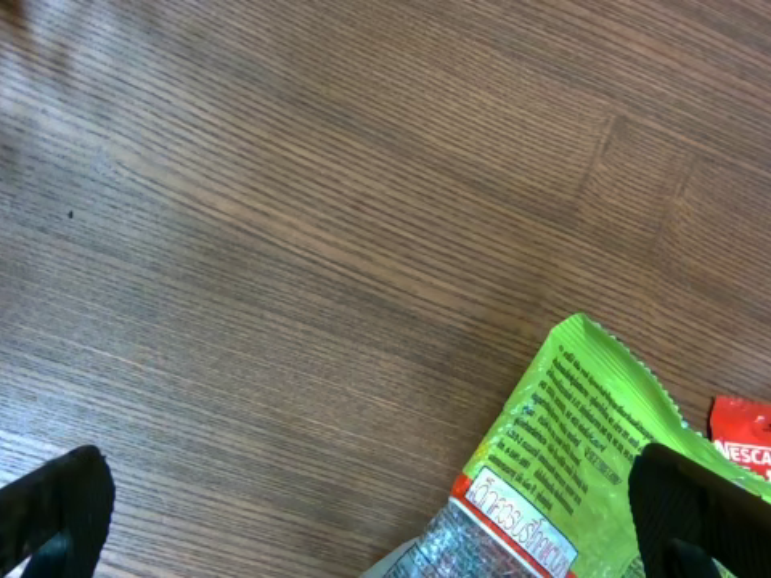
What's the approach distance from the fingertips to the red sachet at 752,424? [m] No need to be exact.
0.09 m
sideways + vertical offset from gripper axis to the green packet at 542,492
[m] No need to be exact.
Right: 0.05 m, down: 0.06 m
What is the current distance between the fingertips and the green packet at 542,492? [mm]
96 mm
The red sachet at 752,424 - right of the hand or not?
Yes
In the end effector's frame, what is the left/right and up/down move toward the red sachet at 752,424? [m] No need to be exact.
Right: 0.15 m, down: 0.06 m
